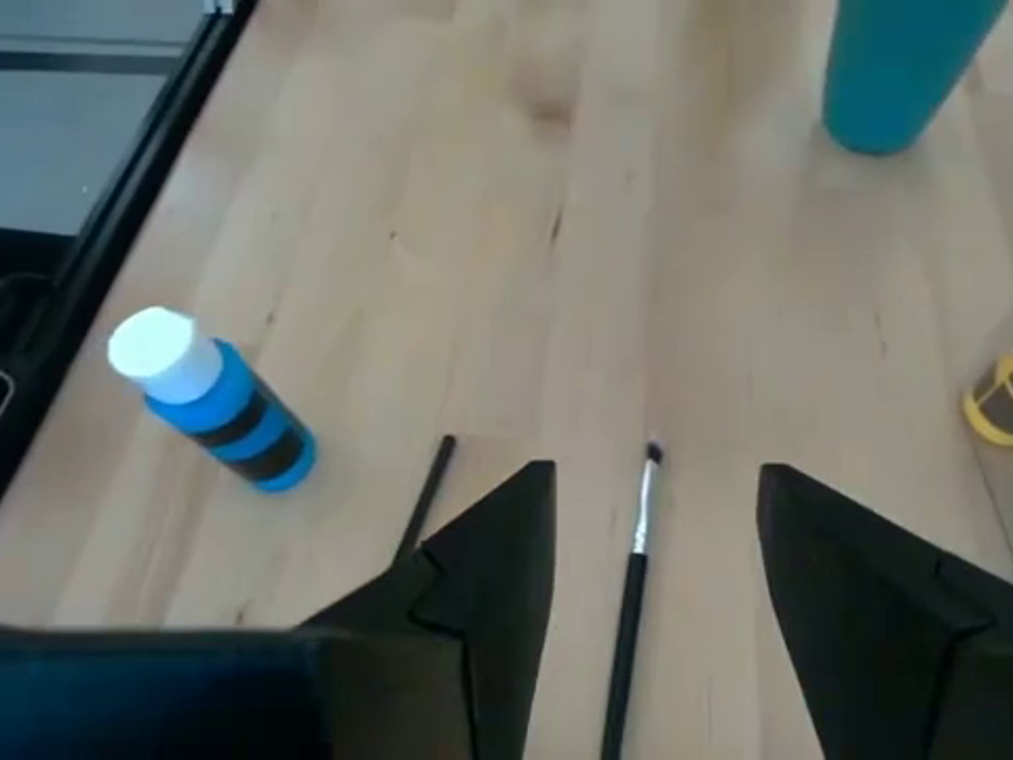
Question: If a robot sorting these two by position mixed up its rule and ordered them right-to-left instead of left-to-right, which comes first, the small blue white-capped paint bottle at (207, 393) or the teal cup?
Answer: The teal cup.

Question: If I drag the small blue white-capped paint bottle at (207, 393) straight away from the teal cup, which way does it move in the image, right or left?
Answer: Left.

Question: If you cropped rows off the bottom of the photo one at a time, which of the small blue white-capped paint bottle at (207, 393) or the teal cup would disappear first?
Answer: The small blue white-capped paint bottle.

